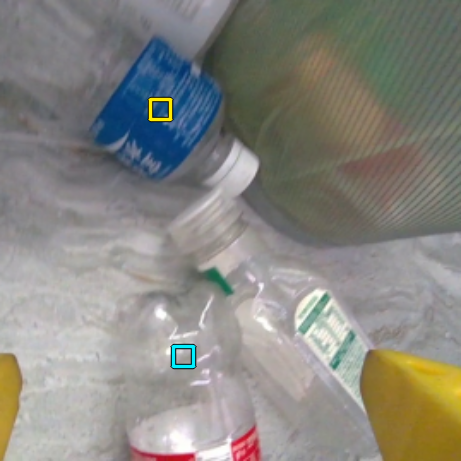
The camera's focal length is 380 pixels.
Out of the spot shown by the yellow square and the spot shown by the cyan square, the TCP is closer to the spot shown by the cyan square.
